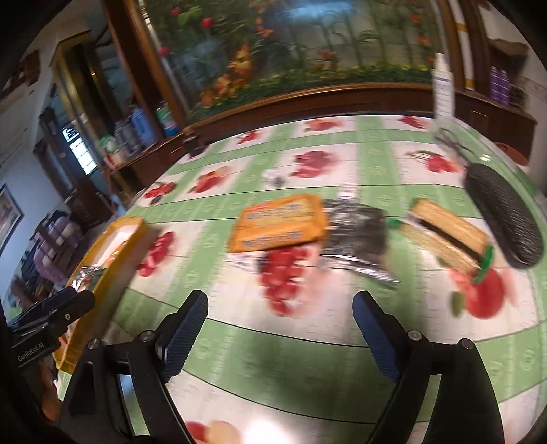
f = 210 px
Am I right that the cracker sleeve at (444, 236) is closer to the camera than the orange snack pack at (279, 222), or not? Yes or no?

yes

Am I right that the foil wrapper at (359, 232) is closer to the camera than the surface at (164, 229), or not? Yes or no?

yes

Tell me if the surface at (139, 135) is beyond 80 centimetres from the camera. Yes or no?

yes

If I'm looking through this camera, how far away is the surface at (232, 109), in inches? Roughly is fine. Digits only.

43

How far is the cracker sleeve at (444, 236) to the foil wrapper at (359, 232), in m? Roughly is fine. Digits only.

0.08

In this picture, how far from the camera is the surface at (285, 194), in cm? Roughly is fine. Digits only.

28

